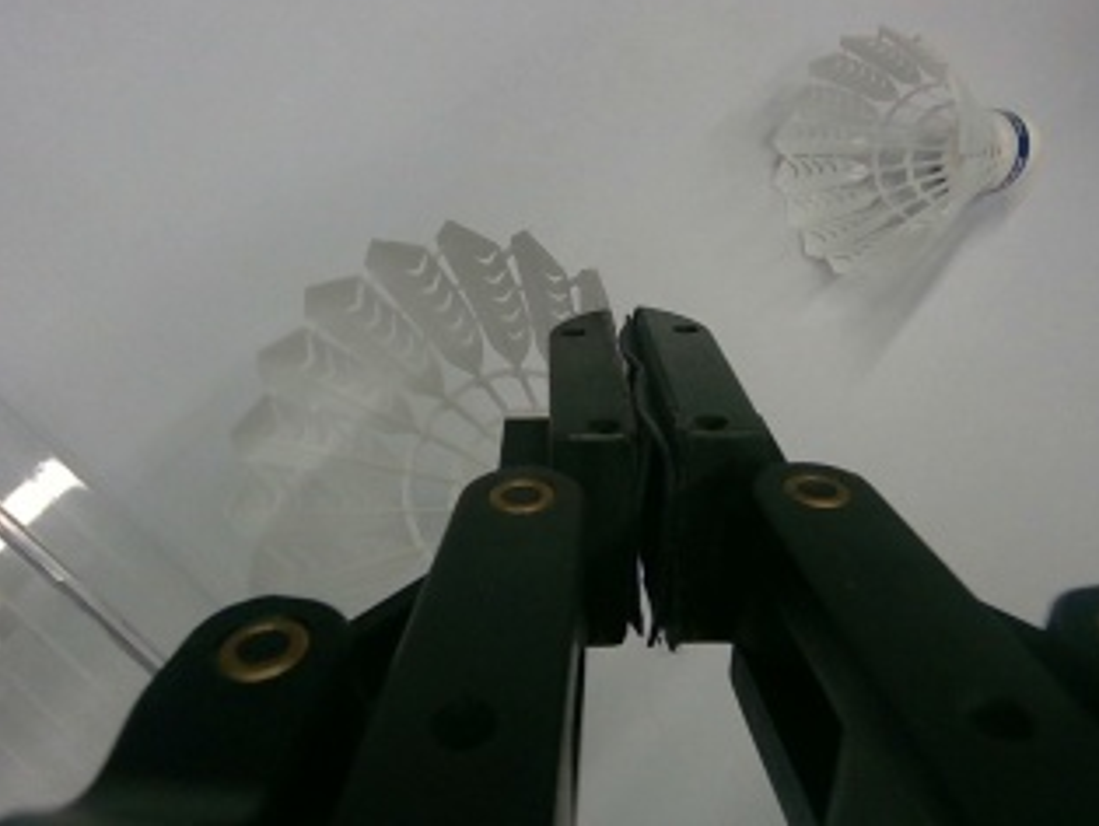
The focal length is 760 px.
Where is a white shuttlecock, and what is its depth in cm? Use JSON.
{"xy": [897, 152], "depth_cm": 24.2}
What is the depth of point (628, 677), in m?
0.20
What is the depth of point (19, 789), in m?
0.17
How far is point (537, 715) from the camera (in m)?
0.05
